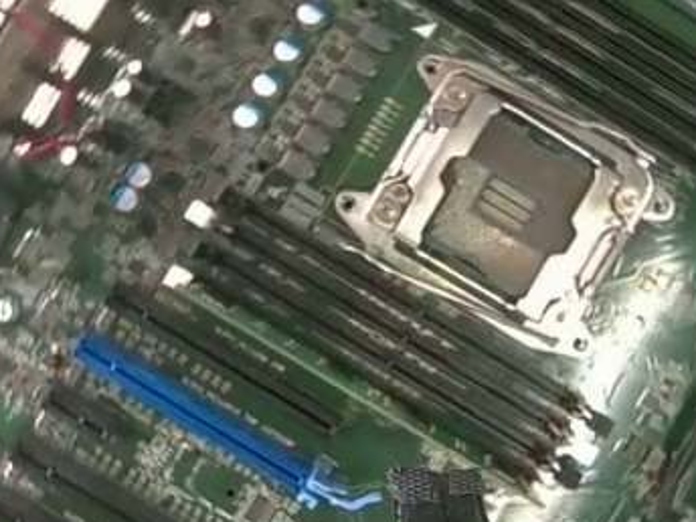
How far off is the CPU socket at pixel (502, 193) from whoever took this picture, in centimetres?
Somewhere near 27.3 cm.

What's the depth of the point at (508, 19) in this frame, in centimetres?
I'd say 27.0 cm.

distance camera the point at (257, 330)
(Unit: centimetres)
About 25.9 cm.

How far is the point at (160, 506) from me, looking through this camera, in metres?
Looks like 0.286 m.

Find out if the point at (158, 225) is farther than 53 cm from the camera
no

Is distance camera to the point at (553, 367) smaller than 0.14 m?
no

